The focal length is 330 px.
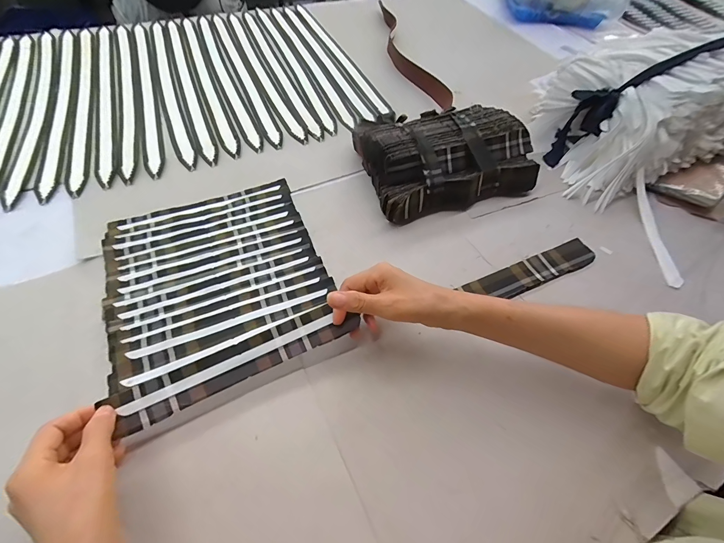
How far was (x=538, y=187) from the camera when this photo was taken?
548 millimetres

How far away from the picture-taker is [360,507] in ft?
0.972

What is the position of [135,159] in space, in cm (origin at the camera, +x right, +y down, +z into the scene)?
(-38.7, -19.1, 55.9)

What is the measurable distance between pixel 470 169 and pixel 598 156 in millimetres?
239

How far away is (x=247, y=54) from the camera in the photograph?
79.9 centimetres

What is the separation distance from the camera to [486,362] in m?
0.391

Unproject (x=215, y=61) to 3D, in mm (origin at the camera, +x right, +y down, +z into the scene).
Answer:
(-345, -495, 771)

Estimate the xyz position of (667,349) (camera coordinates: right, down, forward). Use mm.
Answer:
(266, 68, 285)

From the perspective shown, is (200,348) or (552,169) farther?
(552,169)

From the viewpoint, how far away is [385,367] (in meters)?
0.372

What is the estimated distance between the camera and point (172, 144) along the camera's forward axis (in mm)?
590

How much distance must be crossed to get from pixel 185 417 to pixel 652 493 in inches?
18.02

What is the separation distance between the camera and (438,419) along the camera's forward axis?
0.348m

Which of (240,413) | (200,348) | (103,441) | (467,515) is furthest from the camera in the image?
(200,348)

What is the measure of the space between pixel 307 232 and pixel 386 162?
156 mm

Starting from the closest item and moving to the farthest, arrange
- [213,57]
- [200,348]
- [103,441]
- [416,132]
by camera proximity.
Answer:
[103,441] → [200,348] → [416,132] → [213,57]

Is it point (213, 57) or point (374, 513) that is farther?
point (213, 57)

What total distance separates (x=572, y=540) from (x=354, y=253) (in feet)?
1.223

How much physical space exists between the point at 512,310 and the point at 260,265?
1.038 feet

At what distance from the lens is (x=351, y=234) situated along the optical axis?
19.18 inches

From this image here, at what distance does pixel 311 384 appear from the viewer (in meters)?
0.354

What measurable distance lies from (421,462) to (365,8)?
3.861ft

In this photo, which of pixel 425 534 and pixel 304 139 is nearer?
pixel 425 534
